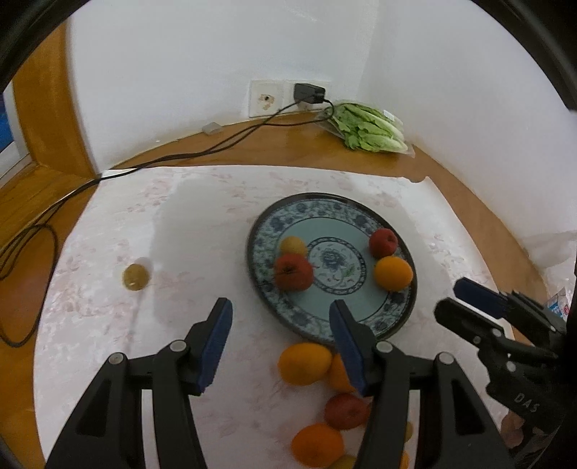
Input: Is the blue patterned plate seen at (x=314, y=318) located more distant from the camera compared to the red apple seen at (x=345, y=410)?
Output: yes
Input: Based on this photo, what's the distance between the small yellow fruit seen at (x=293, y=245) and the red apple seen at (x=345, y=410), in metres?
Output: Estimated: 0.14 metres.
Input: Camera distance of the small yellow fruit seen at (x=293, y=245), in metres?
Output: 0.19 metres.
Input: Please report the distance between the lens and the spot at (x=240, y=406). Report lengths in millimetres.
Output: It's about 128 millimetres away.
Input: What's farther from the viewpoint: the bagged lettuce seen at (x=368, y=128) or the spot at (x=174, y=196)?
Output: I'd go with the bagged lettuce seen at (x=368, y=128).
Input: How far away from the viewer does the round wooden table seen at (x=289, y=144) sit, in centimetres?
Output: It's 37 centimetres away.
